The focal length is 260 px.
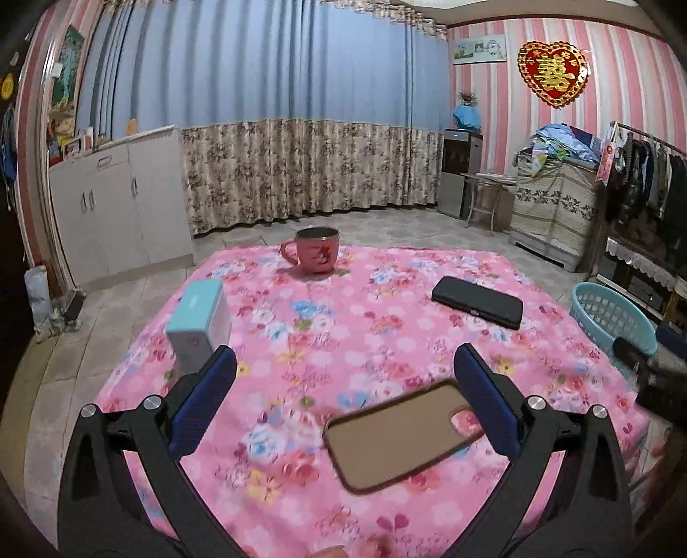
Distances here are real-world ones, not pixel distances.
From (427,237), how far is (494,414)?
2.191 metres

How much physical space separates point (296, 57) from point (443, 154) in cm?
193.5

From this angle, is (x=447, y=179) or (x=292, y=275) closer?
(x=292, y=275)

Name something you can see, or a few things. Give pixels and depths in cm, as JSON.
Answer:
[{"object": "teal box", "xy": [200, 324], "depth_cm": 22.6}, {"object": "pink floral tablecloth", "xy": [344, 326], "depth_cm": 34.3}, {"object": "brown phone case", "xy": [404, 434], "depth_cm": 19.7}, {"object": "black wallet", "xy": [477, 301], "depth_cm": 37.2}, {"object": "pink mug", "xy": [316, 250], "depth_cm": 44.4}]

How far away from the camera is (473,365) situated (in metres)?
0.088

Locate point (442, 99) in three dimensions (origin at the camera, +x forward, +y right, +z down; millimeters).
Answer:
(2539, 1192, -2103)

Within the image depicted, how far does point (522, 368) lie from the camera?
25.0 cm

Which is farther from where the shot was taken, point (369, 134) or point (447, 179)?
point (447, 179)

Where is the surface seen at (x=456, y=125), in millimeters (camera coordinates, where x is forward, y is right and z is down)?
(2570, 1330, -1743)

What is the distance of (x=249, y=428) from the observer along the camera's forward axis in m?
0.197

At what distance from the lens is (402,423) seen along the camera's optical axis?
0.207 metres

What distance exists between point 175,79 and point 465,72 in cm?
308.4

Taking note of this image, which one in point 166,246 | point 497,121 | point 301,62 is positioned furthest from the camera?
point 497,121

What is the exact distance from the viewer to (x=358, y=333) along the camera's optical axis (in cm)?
33.1

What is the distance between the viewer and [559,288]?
136.8 centimetres

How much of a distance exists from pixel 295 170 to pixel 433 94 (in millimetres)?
1919

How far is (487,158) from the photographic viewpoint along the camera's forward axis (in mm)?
2495

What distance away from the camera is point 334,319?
35.8 cm
